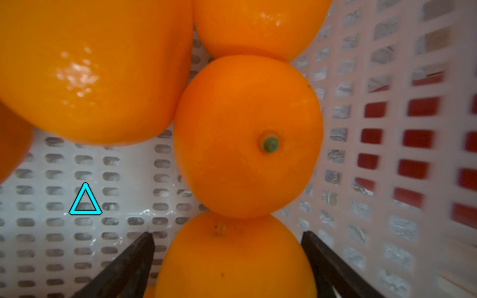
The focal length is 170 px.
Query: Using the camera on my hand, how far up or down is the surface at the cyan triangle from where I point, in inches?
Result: Seen from the wrist camera, the surface at the cyan triangle sits off the gripper axis vertically, at 0.5 in up.
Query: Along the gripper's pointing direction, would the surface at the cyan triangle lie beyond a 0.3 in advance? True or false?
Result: True
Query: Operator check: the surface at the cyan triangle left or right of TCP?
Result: To grasp the surface at the cyan triangle, the jaws have to slide left.
